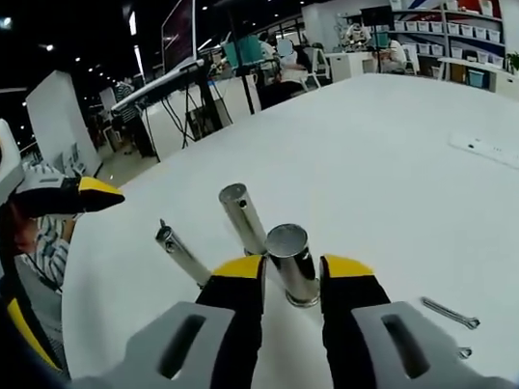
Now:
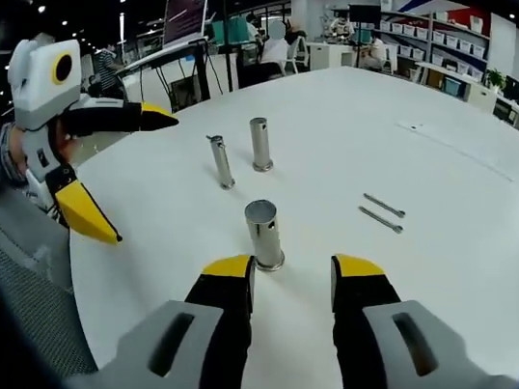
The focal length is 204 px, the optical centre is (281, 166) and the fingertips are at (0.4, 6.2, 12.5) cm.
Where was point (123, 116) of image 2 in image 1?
[64, 197]
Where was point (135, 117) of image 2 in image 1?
[76, 197]
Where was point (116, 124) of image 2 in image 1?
[59, 205]
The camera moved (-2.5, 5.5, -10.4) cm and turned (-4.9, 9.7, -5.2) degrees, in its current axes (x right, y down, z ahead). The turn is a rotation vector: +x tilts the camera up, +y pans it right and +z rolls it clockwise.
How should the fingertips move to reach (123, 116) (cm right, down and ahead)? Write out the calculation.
In image 1: (64, 197)
Lens distortion: too large to triangulate
Depth by eye: about 16.0 cm
Right of the camera: about -16.3 cm
Down from the camera: about -5.2 cm
From the fingertips = (right, down, depth) - fingertips = (-16.3, -5.2, 16.0) - (0.4, 6.2, 12.5) = (-16.7, -11.4, 3.5) cm
Would the fingertips close on that exact spot? no
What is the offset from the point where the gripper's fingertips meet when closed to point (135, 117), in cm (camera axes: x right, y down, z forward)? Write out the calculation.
In image 1: (76, 197)
Lens distortion: too large to triangulate
Depth by eye: about 16.9 cm
Right of the camera: about -15.3 cm
Down from the camera: about -5.1 cm
From the fingertips = (right, down, depth) - fingertips = (-15.3, -5.1, 16.9) - (0.4, 6.2, 12.5) = (-15.7, -11.3, 4.4) cm
Would the fingertips close on that exact spot? no
